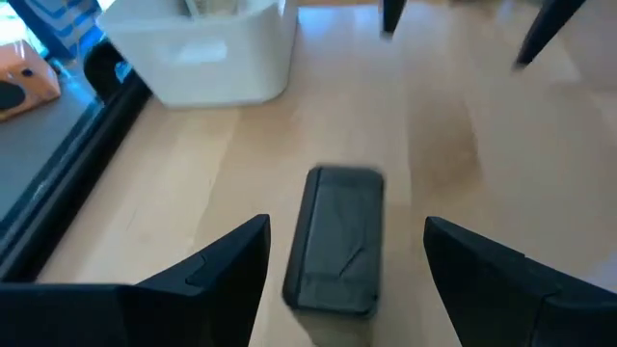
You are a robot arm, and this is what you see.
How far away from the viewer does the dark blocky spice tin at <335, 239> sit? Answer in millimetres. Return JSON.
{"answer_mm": 112}
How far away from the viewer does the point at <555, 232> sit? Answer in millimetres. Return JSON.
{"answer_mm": 182}
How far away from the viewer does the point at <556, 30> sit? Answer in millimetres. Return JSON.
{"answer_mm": 124}
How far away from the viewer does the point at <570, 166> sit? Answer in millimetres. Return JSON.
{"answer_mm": 207}
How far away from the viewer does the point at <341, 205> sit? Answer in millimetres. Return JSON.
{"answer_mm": 119}
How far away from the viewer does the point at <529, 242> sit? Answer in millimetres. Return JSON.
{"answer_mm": 180}
